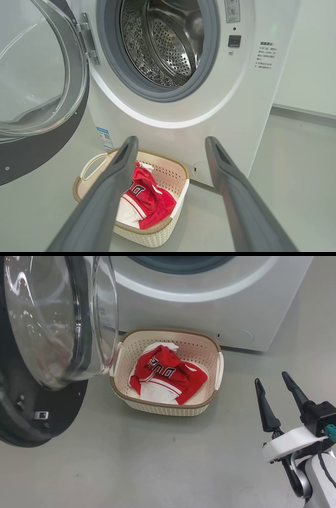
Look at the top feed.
Point (331, 240) — depth? Answer in centimetres.
about 44.3 centimeters
The basket at (151, 233) — depth? Answer in centimetres.
about 34.6 centimeters
Point (171, 17) — depth? Answer in centimetres.
about 69.8 centimeters
Point (312, 219) — depth? Answer in centimetres.
about 49.5 centimeters
Point (83, 162) — depth? Answer in centimetres.
about 71.4 centimeters
Point (313, 47) — depth? Answer in centimetres.
about 70.8 centimeters
Straight-line distance, point (53, 163) to the basket at (151, 233)? Answer in centimetres.
about 58.6 centimeters
